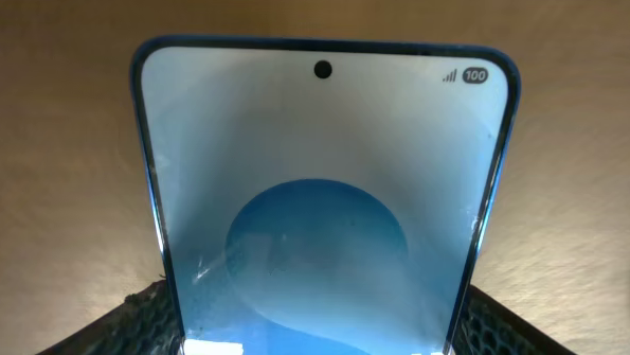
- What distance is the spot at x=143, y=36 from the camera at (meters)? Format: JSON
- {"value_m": 0.136}
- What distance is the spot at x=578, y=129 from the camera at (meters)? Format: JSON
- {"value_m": 0.140}
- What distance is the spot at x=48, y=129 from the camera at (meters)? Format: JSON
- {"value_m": 0.150}
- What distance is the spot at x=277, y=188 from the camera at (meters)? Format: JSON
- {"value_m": 0.075}
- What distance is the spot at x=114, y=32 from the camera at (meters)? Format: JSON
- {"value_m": 0.136}
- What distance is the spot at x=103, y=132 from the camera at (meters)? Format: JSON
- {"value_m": 0.149}
